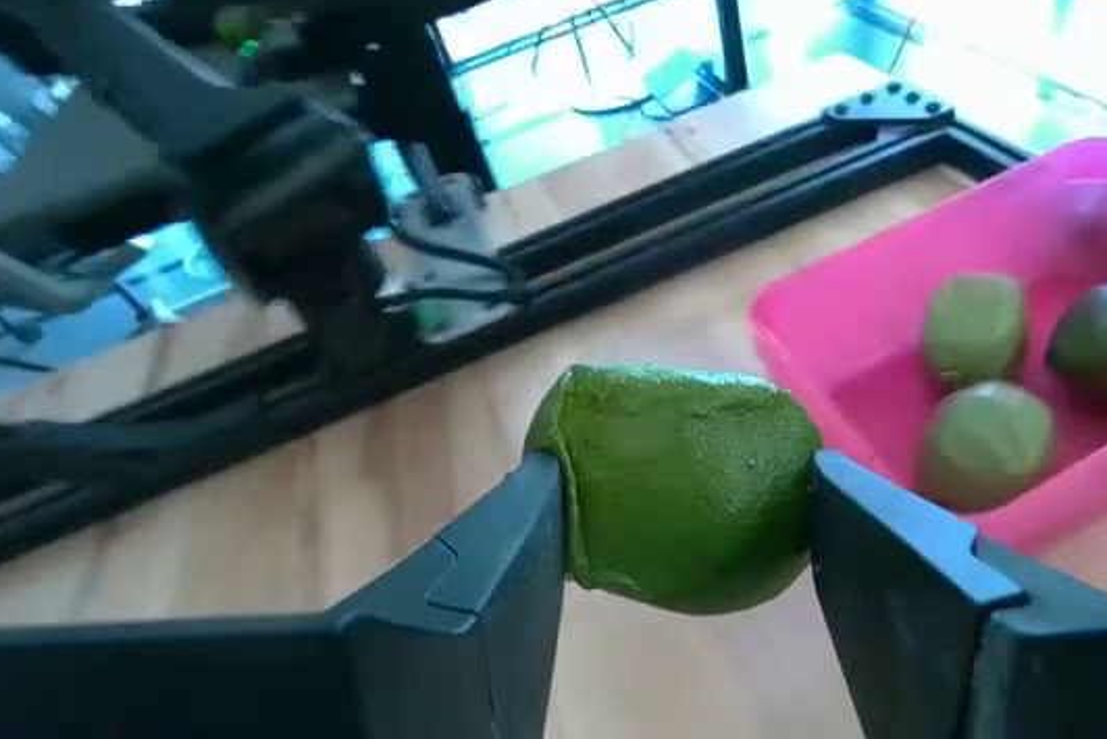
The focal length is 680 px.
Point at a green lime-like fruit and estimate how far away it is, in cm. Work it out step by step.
Pixel: (675, 486)
Edge pixels: (653, 603), (681, 372)
Size in pixels = √((681 - 653)² + (603 - 372)²) = 233 px
Actual size ≈ 3.5 cm
Depth = focal length × actual size / size in pixels = 680 × 3.5 / 233 = 10.2 cm
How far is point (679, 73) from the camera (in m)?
2.674
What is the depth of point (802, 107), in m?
0.520
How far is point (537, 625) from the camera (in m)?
0.078
